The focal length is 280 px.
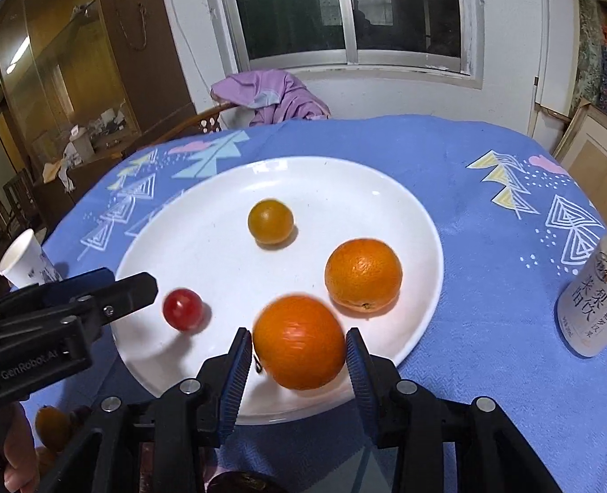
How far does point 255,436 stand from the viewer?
132 millimetres

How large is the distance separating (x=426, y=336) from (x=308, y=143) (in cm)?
30.2

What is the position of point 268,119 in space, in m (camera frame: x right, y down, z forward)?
(-0.125, -0.469, 0.927)

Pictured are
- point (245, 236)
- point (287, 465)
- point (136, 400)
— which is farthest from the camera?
point (245, 236)

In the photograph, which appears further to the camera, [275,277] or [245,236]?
[245,236]

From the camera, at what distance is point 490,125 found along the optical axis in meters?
0.369

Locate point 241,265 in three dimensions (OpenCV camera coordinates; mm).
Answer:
(-51, 16, 224)

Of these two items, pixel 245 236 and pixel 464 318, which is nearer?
pixel 464 318

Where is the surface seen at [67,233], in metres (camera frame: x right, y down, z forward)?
(-0.405, -0.032, 0.342)

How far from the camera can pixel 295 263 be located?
0.713ft

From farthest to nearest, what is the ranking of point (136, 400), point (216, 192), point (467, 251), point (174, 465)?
point (216, 192) → point (467, 251) → point (136, 400) → point (174, 465)

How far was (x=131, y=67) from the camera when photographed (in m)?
0.772

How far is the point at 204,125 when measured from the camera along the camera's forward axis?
0.996 meters

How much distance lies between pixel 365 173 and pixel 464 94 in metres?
1.115

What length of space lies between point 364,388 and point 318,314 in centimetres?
3.5

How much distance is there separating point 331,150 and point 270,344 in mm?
303

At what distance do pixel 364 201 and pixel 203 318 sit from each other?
0.560ft

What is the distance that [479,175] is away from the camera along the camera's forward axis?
0.916ft

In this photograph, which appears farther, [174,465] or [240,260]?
[240,260]

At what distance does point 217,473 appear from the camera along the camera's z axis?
0.375ft

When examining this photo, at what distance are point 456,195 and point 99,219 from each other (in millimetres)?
495

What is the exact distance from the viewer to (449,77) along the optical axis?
93.3cm

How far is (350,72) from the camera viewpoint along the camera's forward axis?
3.385 feet
